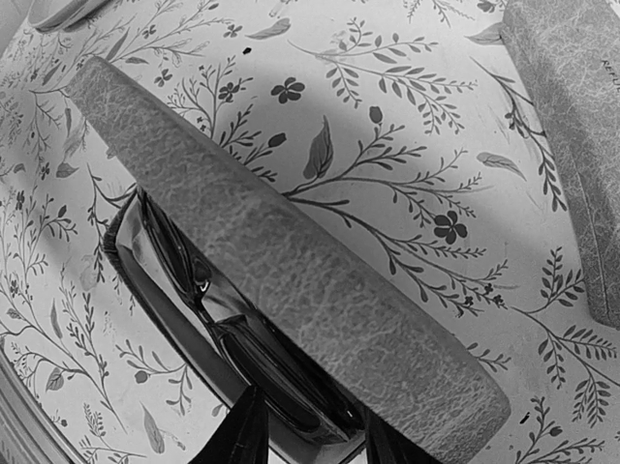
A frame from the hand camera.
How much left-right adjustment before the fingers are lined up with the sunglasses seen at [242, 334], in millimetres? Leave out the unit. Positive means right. -28
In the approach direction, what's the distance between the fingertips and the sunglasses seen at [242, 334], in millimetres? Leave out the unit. 30
